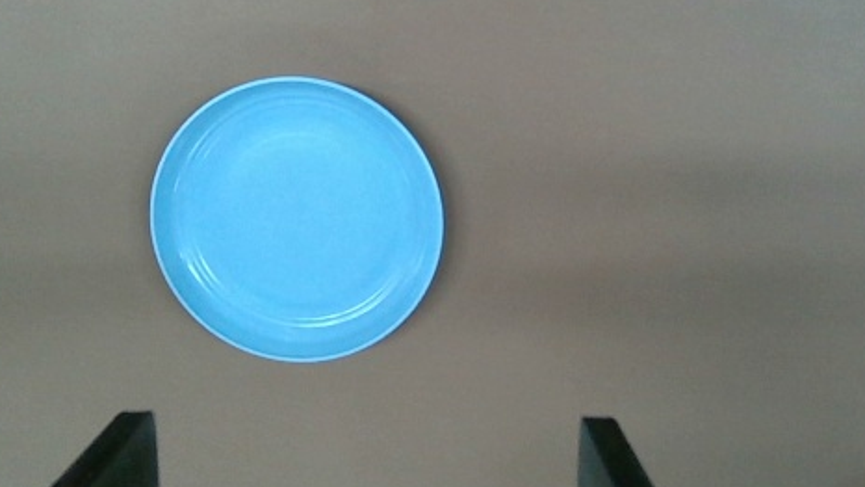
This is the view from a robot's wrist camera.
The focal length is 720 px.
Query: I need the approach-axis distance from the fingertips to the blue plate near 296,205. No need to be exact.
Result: Around 34 cm to go.
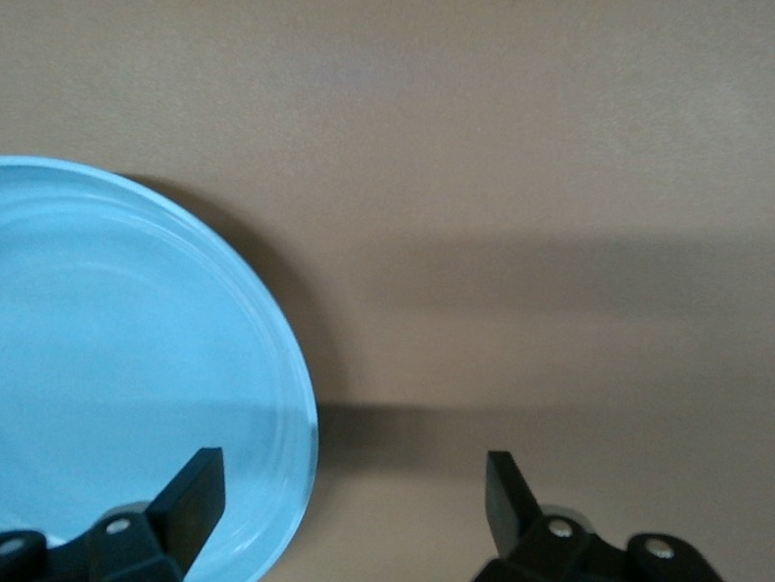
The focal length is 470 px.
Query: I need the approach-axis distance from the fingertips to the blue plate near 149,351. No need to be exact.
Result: Around 4 cm to go.
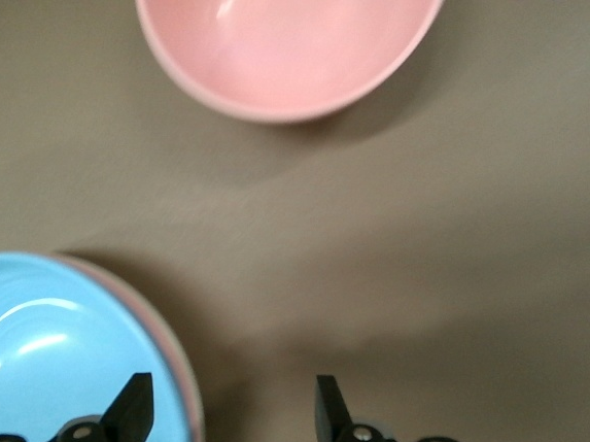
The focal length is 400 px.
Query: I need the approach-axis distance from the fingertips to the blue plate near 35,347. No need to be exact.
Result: Around 8 cm to go.
